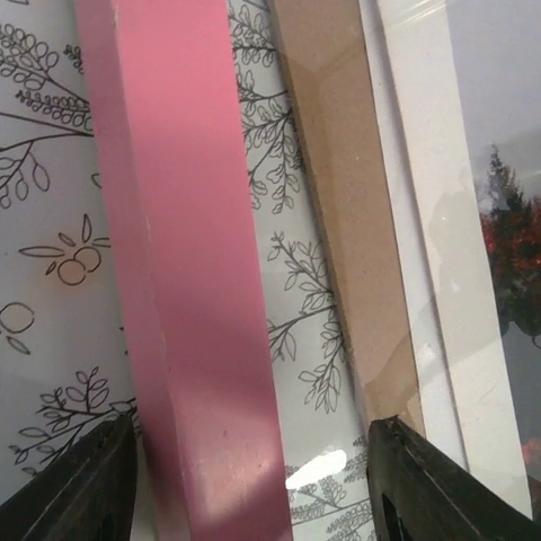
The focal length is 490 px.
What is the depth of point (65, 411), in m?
0.093
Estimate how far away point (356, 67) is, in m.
0.121
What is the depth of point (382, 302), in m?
0.128
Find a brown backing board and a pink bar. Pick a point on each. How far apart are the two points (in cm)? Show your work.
Brown backing board: pixel (317, 23), depth ≈ 11.5 cm
Pink bar: pixel (157, 47), depth ≈ 8.1 cm
Gap across the image ≈ 3.8 cm
Depth gap = 11.5 - 8.1 = 3.4 cm
Straight-line distance = √(gap across the image² + depth gap²) = √(3.8² + 3.4²) = 5.1 cm
